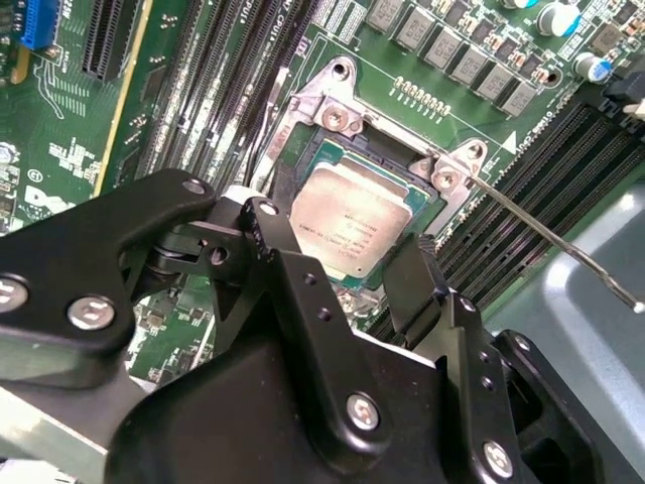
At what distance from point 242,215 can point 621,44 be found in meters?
0.129

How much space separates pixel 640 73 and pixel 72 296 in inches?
5.96

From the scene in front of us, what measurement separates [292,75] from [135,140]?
5.4 cm

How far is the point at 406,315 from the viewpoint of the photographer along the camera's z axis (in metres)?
0.131

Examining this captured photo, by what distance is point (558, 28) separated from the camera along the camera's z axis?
11.4 cm

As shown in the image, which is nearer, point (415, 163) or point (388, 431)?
point (388, 431)

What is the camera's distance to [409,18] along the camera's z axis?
0.113m

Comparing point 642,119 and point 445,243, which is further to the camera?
point 445,243

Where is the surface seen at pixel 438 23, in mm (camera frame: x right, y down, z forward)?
(36, -65, 119)

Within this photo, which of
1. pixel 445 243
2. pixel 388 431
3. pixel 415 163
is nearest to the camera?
pixel 388 431

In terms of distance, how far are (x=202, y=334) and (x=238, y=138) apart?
0.105 meters

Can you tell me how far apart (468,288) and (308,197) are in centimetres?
8.6

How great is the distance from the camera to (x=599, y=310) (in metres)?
0.149

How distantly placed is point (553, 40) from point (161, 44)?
118 millimetres

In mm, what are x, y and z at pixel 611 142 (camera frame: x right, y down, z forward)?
(102, -34, 138)

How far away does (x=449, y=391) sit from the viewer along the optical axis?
0.084 metres

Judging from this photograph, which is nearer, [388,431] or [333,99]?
[388,431]

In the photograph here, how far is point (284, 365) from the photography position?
7.2 centimetres

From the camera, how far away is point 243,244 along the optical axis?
10.6 cm

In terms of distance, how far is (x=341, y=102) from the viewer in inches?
5.19

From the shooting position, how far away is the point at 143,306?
7.35 inches

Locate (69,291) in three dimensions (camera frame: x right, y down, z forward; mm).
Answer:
(-39, 8, 61)

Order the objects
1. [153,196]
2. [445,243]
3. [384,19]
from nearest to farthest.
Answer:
[153,196] → [384,19] → [445,243]
